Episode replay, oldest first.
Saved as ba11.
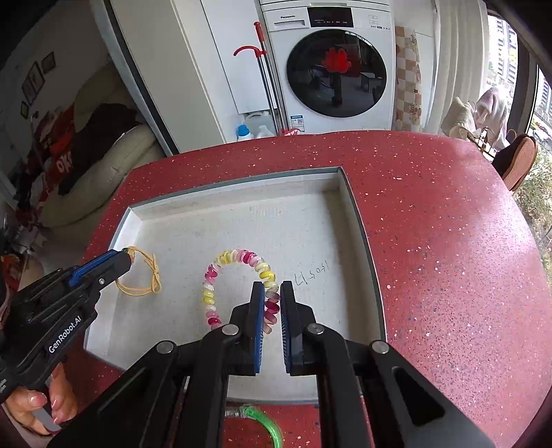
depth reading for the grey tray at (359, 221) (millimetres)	169
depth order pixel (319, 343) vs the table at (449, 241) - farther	table at (449, 241)
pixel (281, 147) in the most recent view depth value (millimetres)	316
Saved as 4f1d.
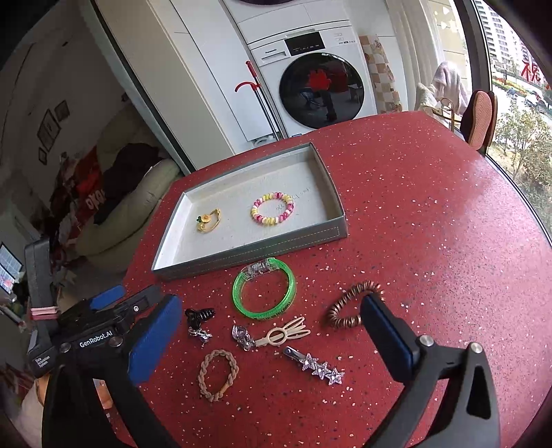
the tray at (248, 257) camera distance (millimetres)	268
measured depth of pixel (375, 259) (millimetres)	212
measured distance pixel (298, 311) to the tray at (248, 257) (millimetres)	95
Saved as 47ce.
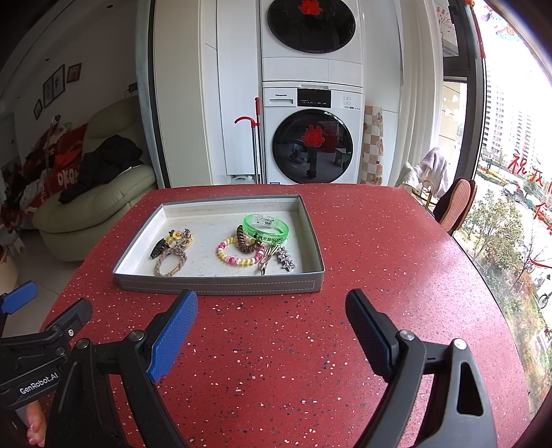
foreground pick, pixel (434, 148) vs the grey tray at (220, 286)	grey tray at (220, 286)
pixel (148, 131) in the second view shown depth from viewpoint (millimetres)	1219
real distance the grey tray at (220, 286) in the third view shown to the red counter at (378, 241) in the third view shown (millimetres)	270
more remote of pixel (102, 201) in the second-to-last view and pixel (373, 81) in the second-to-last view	pixel (102, 201) in the second-to-last view
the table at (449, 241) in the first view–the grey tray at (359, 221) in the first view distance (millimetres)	120
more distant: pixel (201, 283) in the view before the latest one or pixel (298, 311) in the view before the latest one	pixel (201, 283) in the view before the latest one
